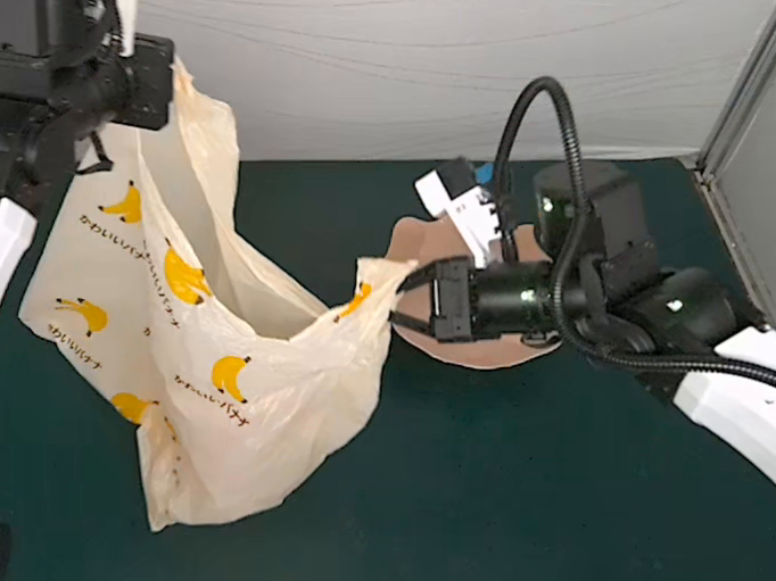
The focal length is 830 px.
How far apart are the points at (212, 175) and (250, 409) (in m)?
0.217
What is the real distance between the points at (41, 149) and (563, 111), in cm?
33.4
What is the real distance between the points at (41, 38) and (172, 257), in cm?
24.2
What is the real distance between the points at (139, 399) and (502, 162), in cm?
45.9
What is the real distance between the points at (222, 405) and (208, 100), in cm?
27.4
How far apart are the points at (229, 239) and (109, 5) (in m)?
0.294
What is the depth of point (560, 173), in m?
0.596
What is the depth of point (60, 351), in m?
0.911
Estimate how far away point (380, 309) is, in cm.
67.6
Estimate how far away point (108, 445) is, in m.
0.901
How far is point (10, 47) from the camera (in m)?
0.508
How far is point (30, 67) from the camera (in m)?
0.510
